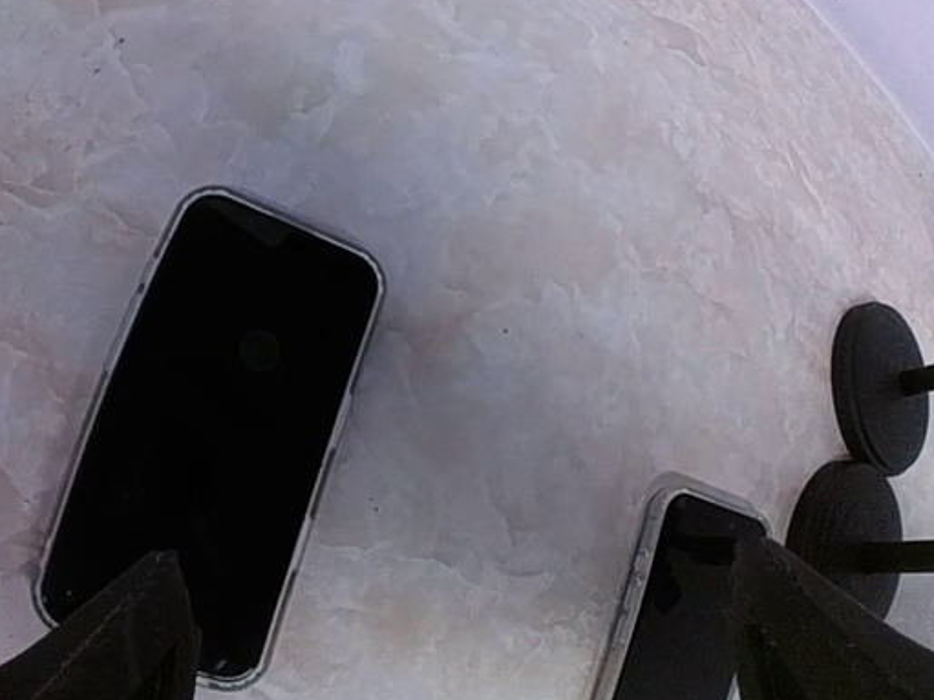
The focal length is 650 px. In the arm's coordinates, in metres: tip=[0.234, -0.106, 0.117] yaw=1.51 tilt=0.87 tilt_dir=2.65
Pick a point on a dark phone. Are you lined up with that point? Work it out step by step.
Dark phone: at (214, 424)
Going straight down, the gripper lands at: (310, 534)
Error right in the image: about -0.030 m
Error up in the image: about 0.033 m
Image right, in the arm's axes = (cos(yaw), sin(yaw)) = (cos(1.51), sin(1.51)) = (0.061, 0.998)
Image up, in the arm's axes = (-sin(yaw), cos(yaw)) = (-0.998, 0.061)
Move = error right * image right + error up * image up = -0.030 * (0.061, 0.998) + 0.033 * (-0.998, 0.061) = (-0.035, -0.028) m
Goal = tip + move = (0.234, -0.106) + (-0.035, -0.028) = (0.199, -0.134) m
Distance to move = sqrt((-0.035)^2 + (-0.028)^2) = 0.045 m
Lined up (within 0.02 m)? 0.045 >= 0.02, so no
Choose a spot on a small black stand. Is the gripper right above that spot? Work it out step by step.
Small black stand: at (883, 382)
Going straight down, the gripper lands at: (310, 534)
Error right in the image: about 0.330 m
Error up in the image: about 0.049 m
Image right, in the arm's axes = (cos(yaw), sin(yaw)) = (cos(1.51), sin(1.51)) = (0.061, 0.998)
Image up, in the arm's axes = (-sin(yaw), cos(yaw)) = (-0.998, 0.061)
Move = error right * image right + error up * image up = 0.330 * (0.061, 0.998) + 0.049 * (-0.998, 0.061) = (-0.029, 0.332) m
Goal = tip + move = (0.234, -0.106) + (-0.029, 0.332) = (0.205, 0.226) m
Distance to move = sqrt((-0.029)^2 + 0.332^2) = 0.333 m
Lined up (within 0.02 m)? 0.333 >= 0.02, so no
